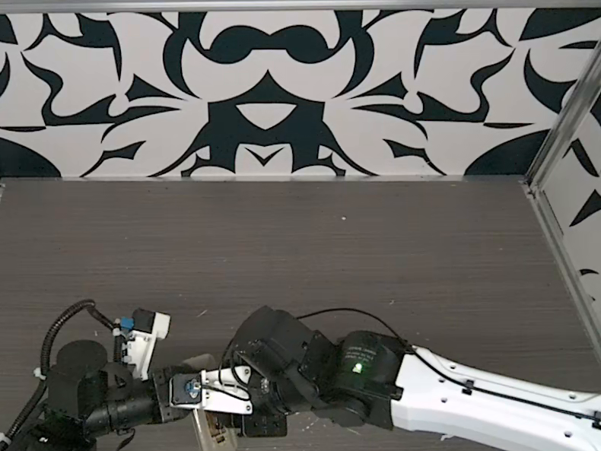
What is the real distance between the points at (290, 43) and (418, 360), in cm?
69.5
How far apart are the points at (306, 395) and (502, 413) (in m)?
0.17
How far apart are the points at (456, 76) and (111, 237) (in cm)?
74.7
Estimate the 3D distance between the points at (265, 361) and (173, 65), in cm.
68.3
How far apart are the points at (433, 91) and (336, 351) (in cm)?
72.2
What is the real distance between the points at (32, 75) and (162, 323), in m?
0.59
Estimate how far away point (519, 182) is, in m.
1.25
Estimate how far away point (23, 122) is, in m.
1.17
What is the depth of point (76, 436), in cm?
65.2
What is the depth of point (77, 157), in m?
1.23
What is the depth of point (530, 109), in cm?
114.6
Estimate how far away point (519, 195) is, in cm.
123.3
